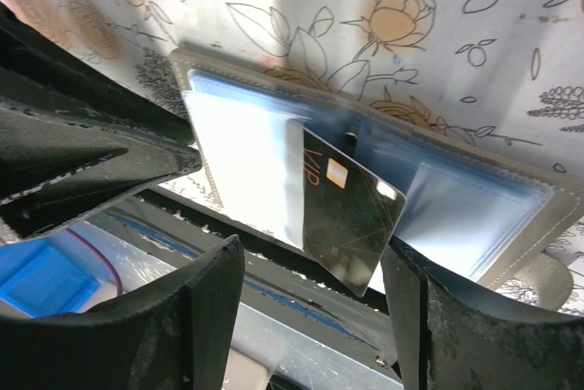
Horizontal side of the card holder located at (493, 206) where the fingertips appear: left
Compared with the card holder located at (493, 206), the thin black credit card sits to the left in the photo.
